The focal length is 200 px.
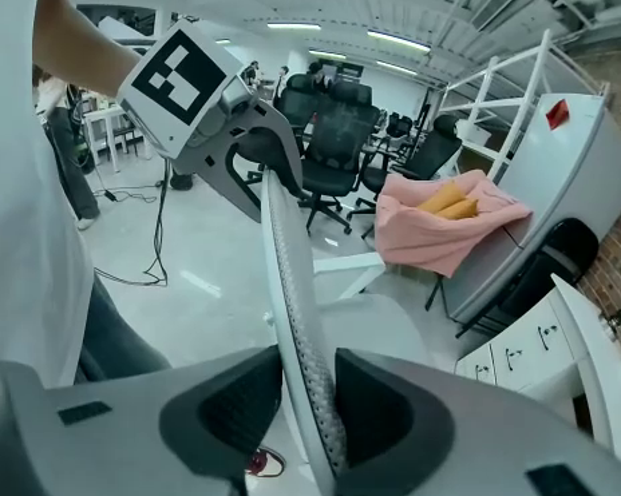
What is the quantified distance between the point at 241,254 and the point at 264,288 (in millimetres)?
318

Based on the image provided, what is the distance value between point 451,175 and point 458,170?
0.132 meters

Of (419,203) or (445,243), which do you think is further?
(419,203)

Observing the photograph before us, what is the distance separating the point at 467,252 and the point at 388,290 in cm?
57.9

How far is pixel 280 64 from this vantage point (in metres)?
3.728

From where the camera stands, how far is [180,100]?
113 mm

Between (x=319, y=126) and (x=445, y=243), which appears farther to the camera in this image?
(x=319, y=126)

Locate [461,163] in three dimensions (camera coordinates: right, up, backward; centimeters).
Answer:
(182.7, 102.9, -203.1)

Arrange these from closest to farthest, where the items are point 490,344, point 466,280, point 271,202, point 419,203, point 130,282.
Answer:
point 271,202 → point 490,344 → point 130,282 → point 466,280 → point 419,203

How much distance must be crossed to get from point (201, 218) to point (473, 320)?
2.096 m

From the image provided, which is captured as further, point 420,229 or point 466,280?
point 466,280

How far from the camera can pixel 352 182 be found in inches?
58.76

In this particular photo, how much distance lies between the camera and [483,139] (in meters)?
1.717

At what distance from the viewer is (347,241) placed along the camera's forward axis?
1.670 m

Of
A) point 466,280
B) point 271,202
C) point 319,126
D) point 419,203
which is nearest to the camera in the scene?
point 271,202

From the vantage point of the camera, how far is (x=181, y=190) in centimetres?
181.2

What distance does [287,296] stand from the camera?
115 millimetres

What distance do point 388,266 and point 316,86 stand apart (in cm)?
171.4

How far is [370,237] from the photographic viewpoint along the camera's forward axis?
1.772 m

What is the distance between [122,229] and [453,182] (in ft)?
8.222

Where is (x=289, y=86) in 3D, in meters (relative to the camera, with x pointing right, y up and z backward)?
(-0.196, 1.537, -1.623)

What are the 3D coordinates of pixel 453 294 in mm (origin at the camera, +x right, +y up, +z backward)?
(1003, -328, -1237)

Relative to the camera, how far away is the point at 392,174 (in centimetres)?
137.8
